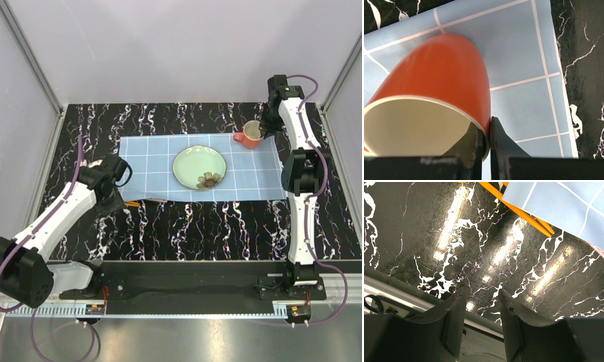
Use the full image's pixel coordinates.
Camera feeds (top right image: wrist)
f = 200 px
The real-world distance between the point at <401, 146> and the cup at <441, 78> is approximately 0.07 meters.
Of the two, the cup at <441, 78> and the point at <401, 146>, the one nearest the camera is the cup at <441, 78>.
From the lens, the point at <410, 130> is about 0.16 meters away.
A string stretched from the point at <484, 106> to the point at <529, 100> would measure 0.11 meters.
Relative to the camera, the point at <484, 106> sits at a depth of 0.13 meters.
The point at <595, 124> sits 0.23 meters from the camera.
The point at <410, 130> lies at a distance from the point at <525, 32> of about 0.13 meters.
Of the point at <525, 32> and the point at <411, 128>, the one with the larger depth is the point at <525, 32>.
